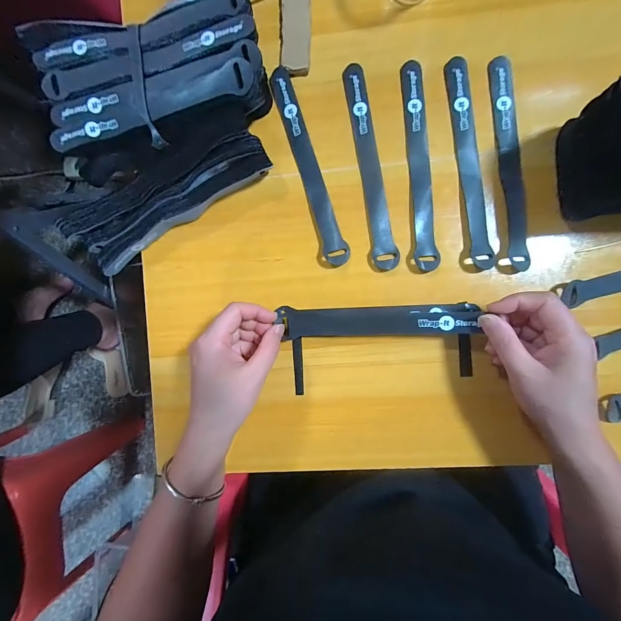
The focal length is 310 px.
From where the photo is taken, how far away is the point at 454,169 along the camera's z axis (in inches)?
11.90

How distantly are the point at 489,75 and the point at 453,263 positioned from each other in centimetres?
19.1

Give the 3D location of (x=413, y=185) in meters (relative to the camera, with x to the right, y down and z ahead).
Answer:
(0.101, -0.123, 0.306)

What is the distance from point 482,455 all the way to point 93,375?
38.20 inches

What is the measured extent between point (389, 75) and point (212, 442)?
1.255 ft

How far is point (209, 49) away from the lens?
0.29 metres

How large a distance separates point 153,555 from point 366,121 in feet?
1.42

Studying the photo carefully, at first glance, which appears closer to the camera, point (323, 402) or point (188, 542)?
point (188, 542)

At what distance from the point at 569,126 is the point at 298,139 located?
0.25 meters

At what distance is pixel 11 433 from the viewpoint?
2.978ft

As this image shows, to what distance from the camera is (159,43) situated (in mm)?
293

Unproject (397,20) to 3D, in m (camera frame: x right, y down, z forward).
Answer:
(0.090, -0.299, 0.320)

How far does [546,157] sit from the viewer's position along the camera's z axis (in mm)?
301

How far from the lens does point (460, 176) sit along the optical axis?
0.994 ft

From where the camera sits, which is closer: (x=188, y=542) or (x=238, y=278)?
(x=188, y=542)

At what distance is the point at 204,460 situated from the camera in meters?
0.24

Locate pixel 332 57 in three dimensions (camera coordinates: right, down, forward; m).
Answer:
(0.023, -0.262, 0.321)

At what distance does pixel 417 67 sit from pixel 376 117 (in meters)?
0.07

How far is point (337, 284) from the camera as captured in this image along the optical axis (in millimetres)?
310

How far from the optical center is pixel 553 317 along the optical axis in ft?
0.77

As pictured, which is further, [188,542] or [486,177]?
[486,177]
